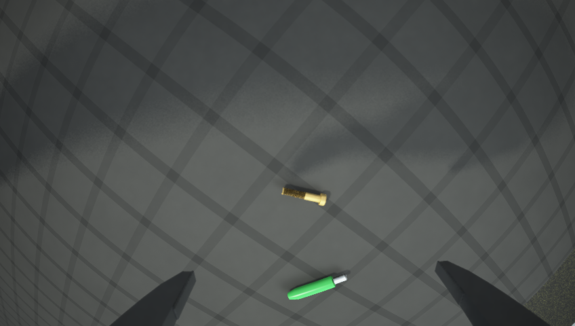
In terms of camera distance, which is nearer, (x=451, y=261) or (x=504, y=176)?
(x=504, y=176)

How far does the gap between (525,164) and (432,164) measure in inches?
3.89

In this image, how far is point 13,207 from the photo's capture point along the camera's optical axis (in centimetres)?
19.8

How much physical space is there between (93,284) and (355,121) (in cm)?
29.9

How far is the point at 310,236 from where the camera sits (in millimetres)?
190

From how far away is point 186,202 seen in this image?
0.185m

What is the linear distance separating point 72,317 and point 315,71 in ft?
1.369

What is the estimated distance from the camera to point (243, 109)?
16.3cm

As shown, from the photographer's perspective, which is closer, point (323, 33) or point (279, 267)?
point (323, 33)

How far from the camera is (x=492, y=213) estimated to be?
0.184 m

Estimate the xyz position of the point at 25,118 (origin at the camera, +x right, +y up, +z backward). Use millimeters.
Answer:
(-237, 40, -166)

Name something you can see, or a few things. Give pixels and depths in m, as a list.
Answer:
- plug [316,286]: 0.196 m
- bolt [306,195]: 0.174 m

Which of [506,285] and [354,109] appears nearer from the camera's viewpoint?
[354,109]

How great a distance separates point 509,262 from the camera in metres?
0.202

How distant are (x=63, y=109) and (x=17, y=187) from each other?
0.130 m

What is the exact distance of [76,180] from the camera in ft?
0.599

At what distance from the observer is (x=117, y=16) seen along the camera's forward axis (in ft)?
0.469

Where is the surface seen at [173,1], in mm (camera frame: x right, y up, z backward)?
(-72, 101, -141)
